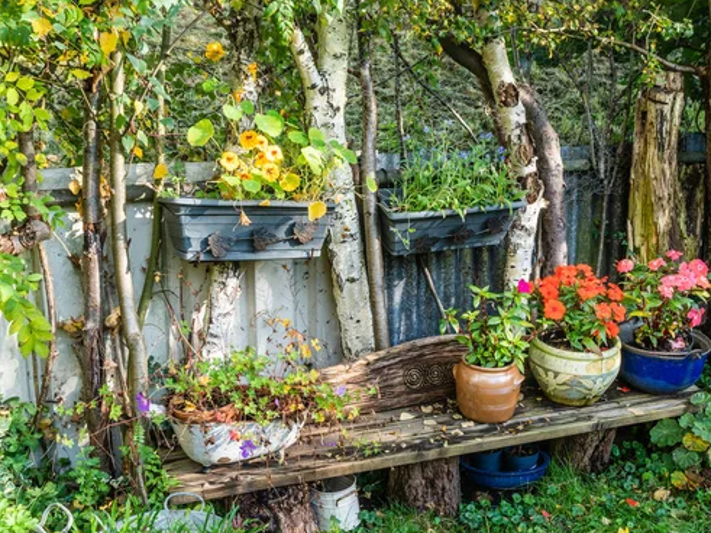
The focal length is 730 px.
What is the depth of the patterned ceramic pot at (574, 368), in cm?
309.8
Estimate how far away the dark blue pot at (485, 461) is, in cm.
340.6
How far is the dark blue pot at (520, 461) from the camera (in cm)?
340.2
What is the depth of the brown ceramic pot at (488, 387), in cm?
297.9
